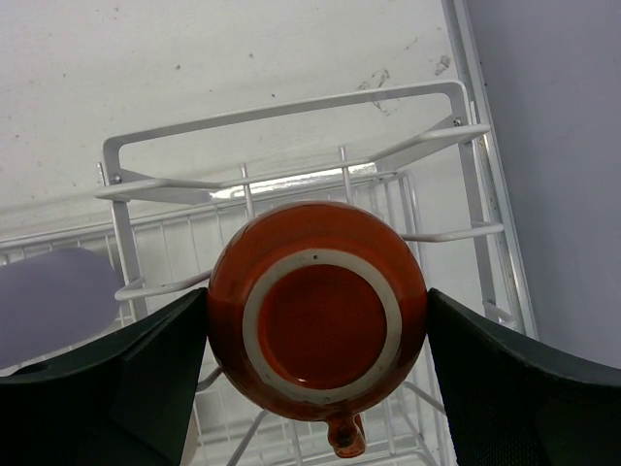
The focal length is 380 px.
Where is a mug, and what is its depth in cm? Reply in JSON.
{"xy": [317, 291], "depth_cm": 11.9}
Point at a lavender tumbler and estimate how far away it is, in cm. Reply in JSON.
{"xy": [56, 293], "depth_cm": 27.7}
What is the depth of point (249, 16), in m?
0.390
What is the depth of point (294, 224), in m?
0.123
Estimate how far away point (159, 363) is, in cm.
9.8
